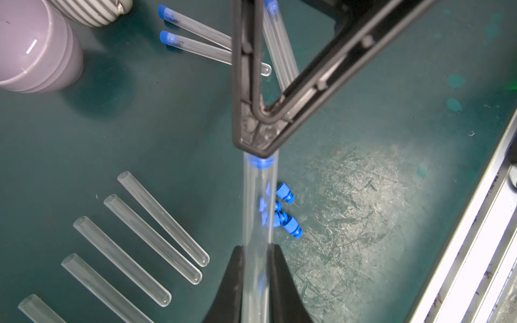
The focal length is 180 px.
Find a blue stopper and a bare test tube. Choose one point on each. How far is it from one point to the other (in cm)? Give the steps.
Blue stopper: at (284, 193), depth ~ 20.8 cm
Bare test tube: at (126, 178), depth ~ 23.4 cm
Gap in the image plane ~ 20.1 cm
Depth gap = 23.4 - 20.8 = 2.6 cm
Straight-line distance = sqrt(gap in the image plane**2 + depth gap**2) = sqrt(20.1**2 + 2.6**2) = 20.3 cm
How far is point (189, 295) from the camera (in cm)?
21.0
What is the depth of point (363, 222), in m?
0.207
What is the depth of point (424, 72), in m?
0.222
